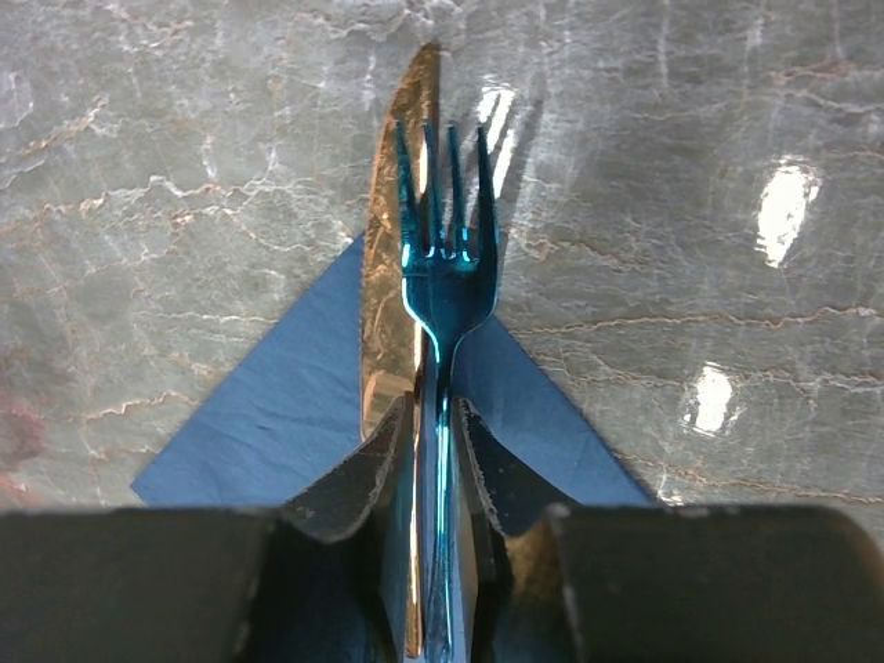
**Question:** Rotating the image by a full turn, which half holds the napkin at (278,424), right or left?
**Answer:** Left

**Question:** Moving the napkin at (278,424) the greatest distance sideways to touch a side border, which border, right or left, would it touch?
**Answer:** Right

